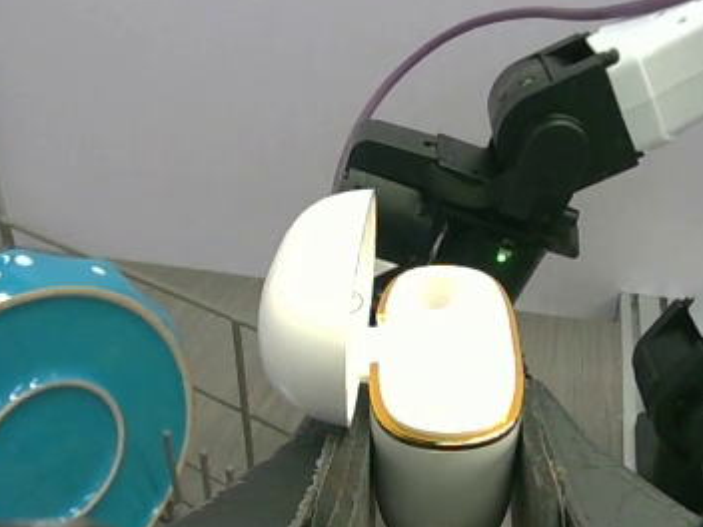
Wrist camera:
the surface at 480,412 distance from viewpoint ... 4in.
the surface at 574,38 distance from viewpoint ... 15in.
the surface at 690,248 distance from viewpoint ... 30in.
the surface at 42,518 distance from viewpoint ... 16in.
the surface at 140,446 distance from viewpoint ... 17in.
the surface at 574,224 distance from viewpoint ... 16in.
